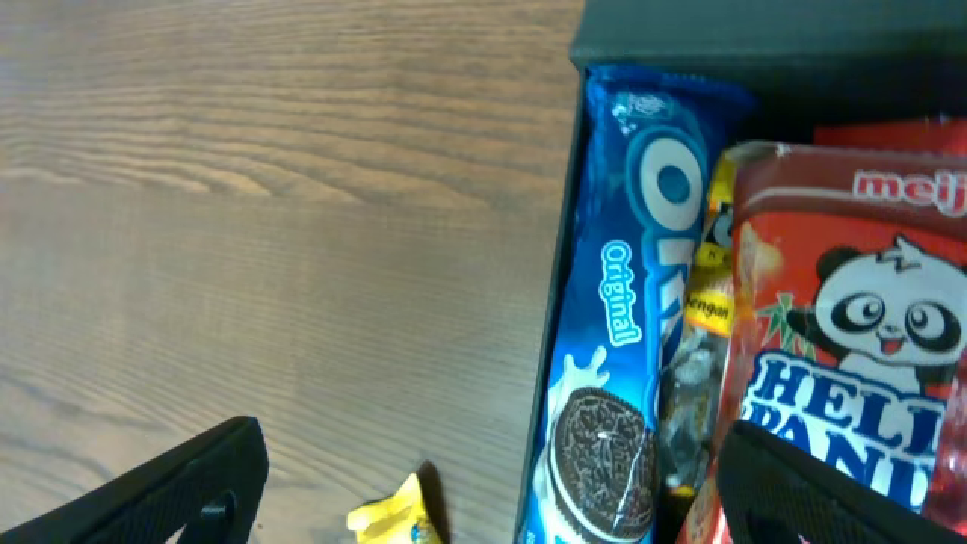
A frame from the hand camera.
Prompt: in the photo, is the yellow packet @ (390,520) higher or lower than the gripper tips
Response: lower

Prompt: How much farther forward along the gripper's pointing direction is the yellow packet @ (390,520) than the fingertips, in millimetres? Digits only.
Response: 113

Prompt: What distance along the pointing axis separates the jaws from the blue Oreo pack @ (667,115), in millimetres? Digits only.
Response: 100

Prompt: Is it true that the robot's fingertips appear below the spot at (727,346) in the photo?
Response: yes

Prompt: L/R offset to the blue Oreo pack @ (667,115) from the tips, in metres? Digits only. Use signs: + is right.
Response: 0.061

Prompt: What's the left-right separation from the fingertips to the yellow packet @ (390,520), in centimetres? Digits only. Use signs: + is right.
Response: -5.3

